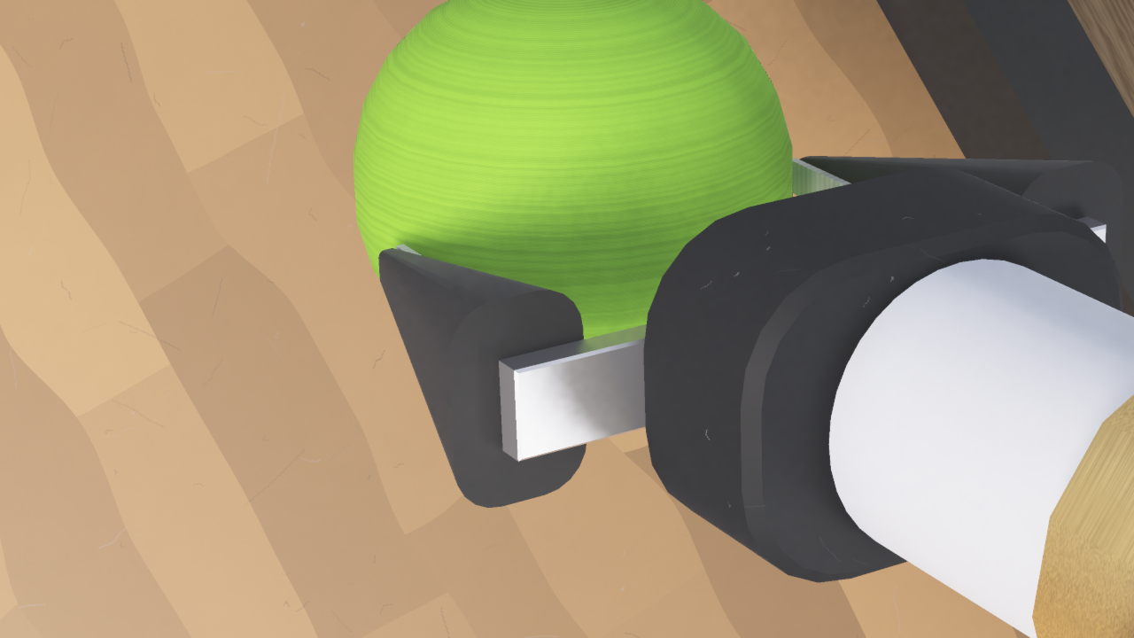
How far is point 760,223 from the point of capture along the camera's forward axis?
465 millimetres

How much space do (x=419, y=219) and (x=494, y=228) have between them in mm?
16

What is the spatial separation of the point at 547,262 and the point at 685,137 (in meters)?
0.033

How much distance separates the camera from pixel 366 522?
2.543 ft

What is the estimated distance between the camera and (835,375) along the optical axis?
45.1 cm

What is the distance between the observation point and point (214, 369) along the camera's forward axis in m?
0.775

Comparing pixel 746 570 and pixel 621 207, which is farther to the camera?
pixel 746 570

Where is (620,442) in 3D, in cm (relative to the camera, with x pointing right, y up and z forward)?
(1.4, -3.2, 77.5)

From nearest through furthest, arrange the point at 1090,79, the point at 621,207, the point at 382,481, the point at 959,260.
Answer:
1. the point at 959,260
2. the point at 621,207
3. the point at 1090,79
4. the point at 382,481

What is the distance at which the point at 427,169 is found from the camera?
0.526 metres

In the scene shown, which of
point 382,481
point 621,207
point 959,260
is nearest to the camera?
point 959,260

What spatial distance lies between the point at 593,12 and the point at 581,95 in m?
0.019

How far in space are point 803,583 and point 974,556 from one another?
1.161 ft

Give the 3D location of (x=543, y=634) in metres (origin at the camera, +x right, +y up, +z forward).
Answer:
(-0.006, -0.082, 0.775)

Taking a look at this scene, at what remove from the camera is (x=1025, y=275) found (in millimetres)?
449

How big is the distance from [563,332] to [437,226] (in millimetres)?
62

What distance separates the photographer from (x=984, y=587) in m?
0.426

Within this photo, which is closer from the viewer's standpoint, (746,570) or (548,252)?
(548,252)

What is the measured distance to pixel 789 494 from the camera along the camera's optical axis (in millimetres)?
453

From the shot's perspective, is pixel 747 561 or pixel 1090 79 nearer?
pixel 1090 79

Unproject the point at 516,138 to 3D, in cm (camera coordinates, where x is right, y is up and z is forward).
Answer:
(-0.9, 3.1, 51.8)

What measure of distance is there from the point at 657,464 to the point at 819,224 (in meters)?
0.047

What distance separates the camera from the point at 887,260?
45.0cm
